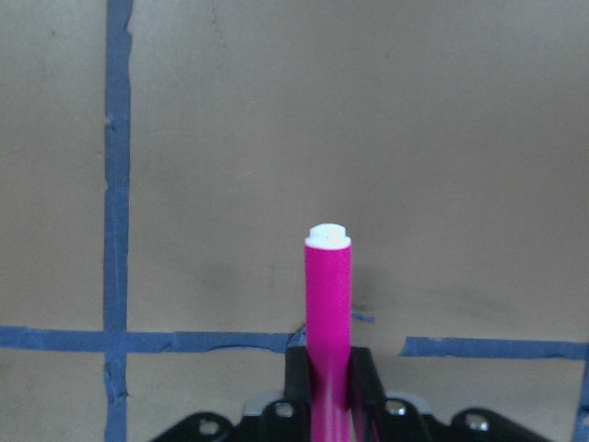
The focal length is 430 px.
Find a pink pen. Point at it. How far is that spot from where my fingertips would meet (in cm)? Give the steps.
Where the fingertips would meet: at (328, 378), depth ≈ 16.0 cm
Pink pen: at (328, 246), depth ≈ 13.8 cm
Ahead = object depth - fingertip depth = 13.8 - 16.0 = -2.2 cm
Right of the fingertips ≈ -0.2 cm
Down from the fingertips ≈ -5.1 cm
Total distance = √(ahead² + right² + down²) = √((-2.2)² + (-0.2)² + (-5.1)²) = 5.6 cm
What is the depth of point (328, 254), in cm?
13.7
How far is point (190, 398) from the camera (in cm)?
21.4
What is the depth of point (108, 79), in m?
0.191
